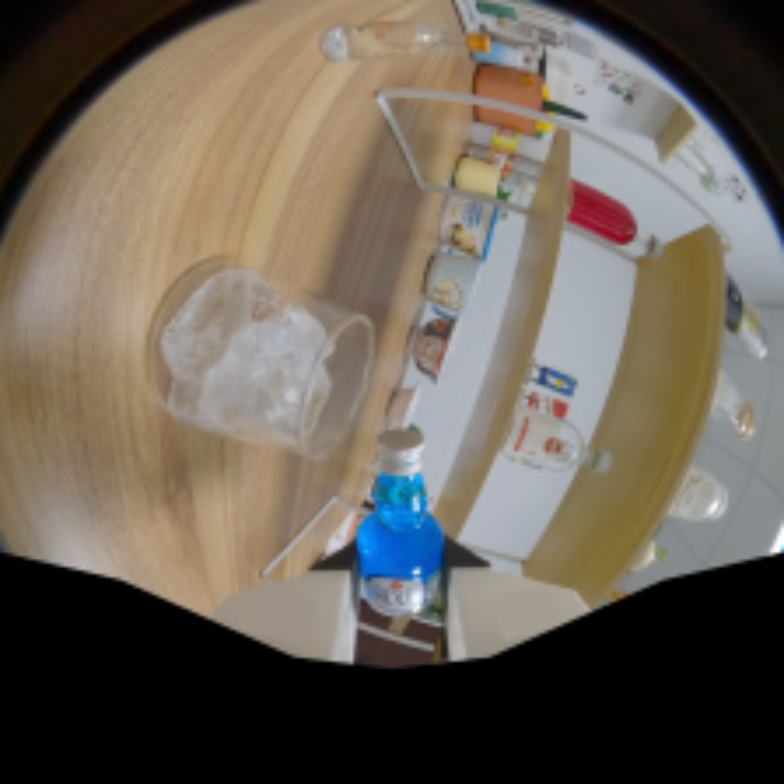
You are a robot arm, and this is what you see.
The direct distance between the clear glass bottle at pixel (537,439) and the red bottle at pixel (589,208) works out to 0.17 m.
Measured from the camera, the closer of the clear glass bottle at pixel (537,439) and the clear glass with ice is the clear glass with ice.
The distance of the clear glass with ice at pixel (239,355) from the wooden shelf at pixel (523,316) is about 0.16 m.
